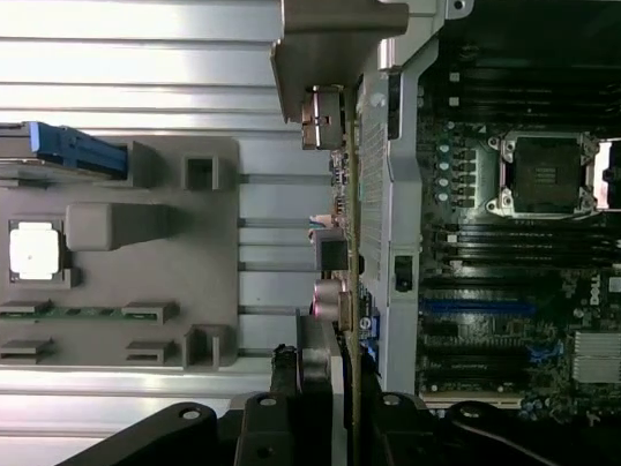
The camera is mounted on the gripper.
> Work out whether pixel (156,123) or pixel (122,231) is the more distant one.
Pixel (156,123)
> Estimate, in the real 3D scene, the distance from pixel (207,75) to pixel (509,27). No need to be exact.
~248 mm
> How far back from the lens is pixel (576,80)? No need to be exact.
~389 mm
